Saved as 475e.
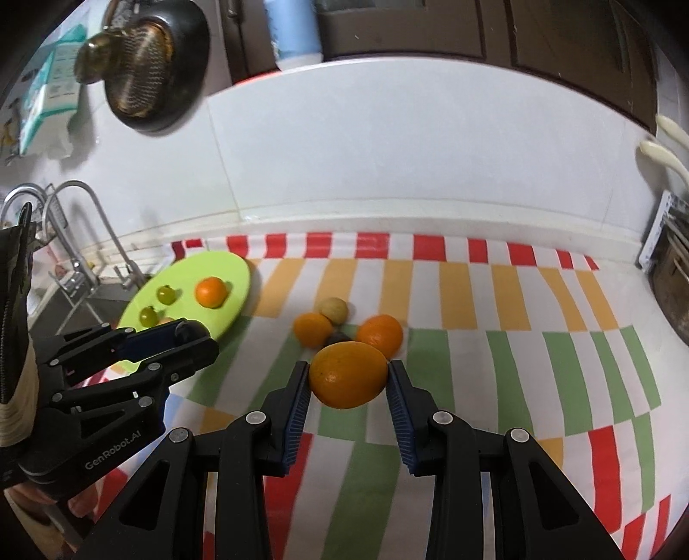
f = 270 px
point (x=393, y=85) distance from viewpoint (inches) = 9
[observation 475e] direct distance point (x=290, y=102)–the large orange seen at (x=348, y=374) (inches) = 12
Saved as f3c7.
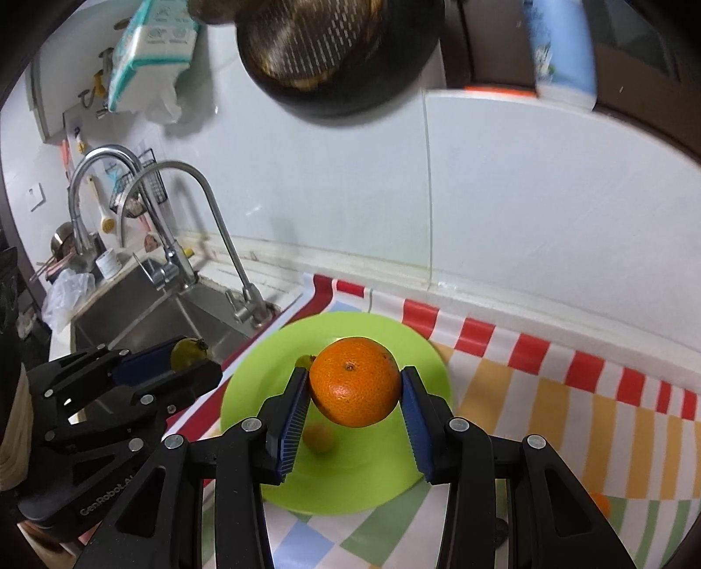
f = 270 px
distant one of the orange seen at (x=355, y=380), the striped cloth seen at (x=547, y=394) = striped cloth
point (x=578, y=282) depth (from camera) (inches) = 8
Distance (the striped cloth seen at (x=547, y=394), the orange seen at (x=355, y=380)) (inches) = 9
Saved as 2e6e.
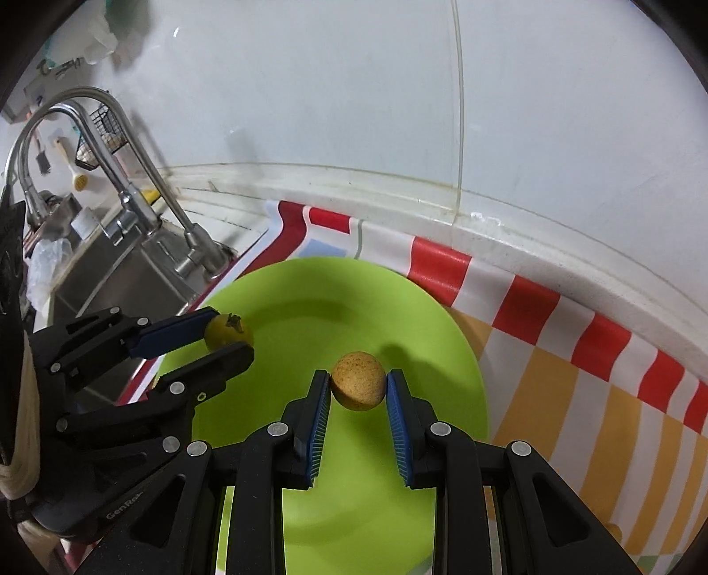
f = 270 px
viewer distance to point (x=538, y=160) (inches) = 4
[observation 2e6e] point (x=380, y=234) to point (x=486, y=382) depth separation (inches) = 2
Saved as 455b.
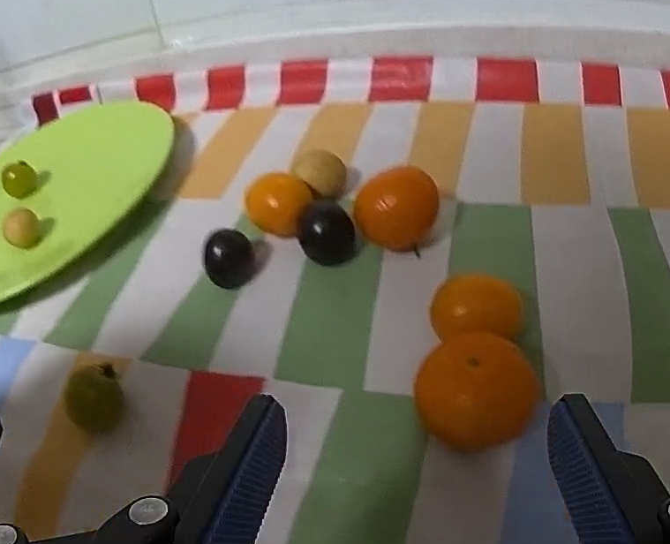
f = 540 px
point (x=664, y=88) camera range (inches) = 12
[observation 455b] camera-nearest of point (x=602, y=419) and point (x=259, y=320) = point (x=602, y=419)
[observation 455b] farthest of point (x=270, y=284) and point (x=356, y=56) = point (x=356, y=56)
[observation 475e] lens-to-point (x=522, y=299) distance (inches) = 10
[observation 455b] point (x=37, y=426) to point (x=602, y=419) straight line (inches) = 9
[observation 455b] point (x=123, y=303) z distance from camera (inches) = 10
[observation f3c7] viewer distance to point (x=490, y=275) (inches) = 10
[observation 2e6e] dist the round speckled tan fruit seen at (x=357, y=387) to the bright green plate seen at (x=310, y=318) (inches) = 3
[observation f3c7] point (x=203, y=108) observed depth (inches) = 12
